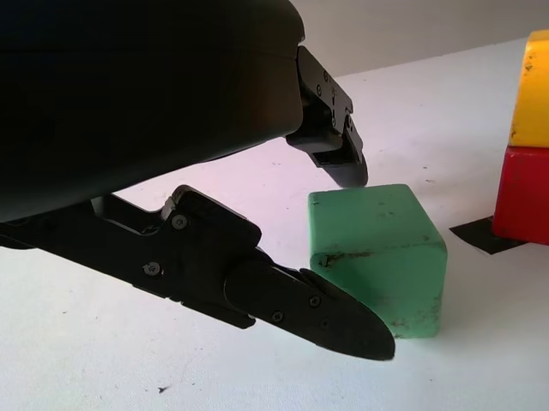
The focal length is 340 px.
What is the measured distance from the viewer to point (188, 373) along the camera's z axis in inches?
5.62

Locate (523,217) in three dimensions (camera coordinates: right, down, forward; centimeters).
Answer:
(12.4, 0.7, 16.5)

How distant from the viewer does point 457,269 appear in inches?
6.38

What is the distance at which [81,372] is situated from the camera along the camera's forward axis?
0.503 feet

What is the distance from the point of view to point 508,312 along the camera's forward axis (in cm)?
14.0

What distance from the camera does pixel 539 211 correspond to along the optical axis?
160 millimetres

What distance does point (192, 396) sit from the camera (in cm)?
13.4

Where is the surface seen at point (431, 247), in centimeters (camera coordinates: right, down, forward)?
(5.3, 1.5, 11.2)

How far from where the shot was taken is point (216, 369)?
0.466 feet

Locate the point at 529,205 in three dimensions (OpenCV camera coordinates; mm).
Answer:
(124, 2, 161)

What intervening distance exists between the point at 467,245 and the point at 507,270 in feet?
0.07

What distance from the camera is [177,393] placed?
136 mm

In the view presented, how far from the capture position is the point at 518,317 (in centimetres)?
13.7

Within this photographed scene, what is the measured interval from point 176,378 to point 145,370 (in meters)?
0.02
